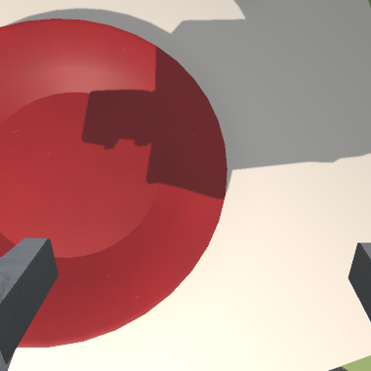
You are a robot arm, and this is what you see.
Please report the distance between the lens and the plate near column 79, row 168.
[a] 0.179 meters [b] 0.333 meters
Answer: [a] 0.179 meters
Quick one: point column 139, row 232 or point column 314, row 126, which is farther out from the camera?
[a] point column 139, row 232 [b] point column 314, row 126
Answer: [b] point column 314, row 126
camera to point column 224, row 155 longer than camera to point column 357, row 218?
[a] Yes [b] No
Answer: [b] No
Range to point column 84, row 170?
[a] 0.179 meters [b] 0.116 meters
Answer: [a] 0.179 meters
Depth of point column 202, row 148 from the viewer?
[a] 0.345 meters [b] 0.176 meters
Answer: [b] 0.176 meters
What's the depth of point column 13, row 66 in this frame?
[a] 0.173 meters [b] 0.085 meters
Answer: [a] 0.173 meters
